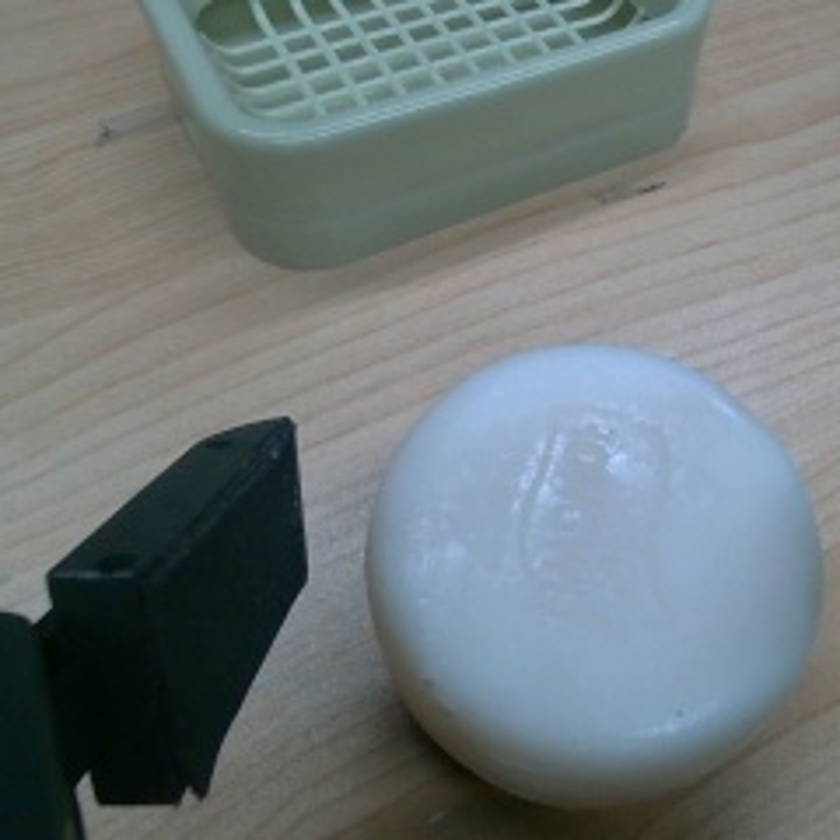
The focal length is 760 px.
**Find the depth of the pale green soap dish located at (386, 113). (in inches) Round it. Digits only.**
6

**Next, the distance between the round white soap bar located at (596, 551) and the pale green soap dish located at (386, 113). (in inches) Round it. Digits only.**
4

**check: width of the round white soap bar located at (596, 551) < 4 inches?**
Yep

